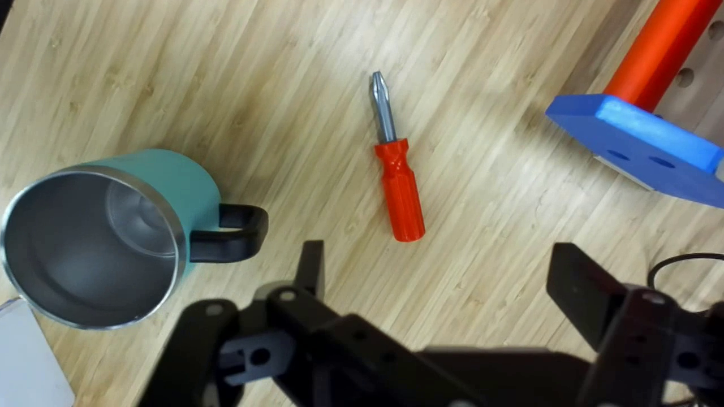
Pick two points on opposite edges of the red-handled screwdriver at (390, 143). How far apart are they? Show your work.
Physical size ≈ 13.0 cm
Edges: (375, 71), (411, 241)
Apparent size = √((411 − 375)² + (241 − 71)²) = 174 px
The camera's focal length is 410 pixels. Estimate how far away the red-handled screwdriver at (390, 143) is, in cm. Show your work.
Depth = focal length × physical size ÷ apparent size = 410 × 13.0 ÷ 174 = 30.6 cm
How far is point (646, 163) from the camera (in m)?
0.281
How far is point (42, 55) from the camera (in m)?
0.284
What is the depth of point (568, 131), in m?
0.310
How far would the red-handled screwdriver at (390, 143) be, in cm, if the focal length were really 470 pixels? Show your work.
Depth = focal length × physical size ÷ apparent size = 470 × 13.0 ÷ 174 = 35.1 cm
